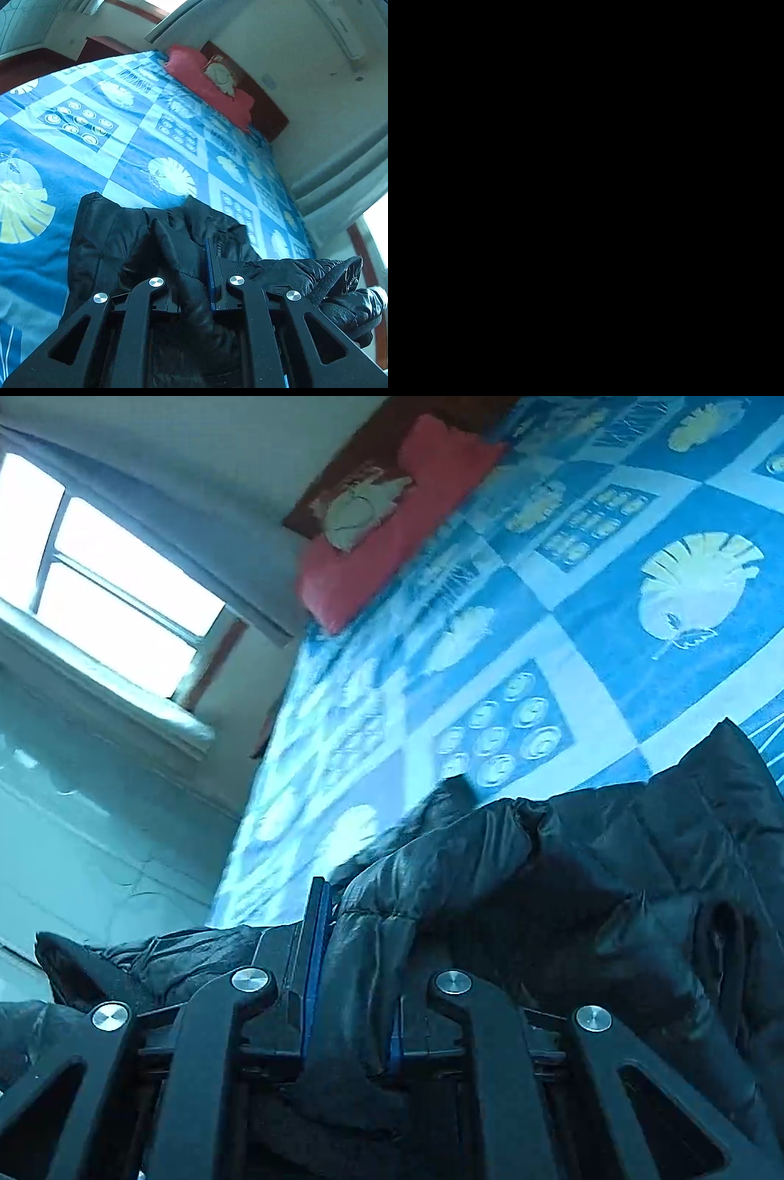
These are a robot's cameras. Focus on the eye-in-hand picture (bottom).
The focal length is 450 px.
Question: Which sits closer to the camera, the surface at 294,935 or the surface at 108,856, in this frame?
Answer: surface at 294,935

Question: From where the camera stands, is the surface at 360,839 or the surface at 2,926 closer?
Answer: surface at 360,839

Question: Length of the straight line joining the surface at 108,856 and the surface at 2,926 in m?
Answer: 0.7

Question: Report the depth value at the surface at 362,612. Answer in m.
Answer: 1.2

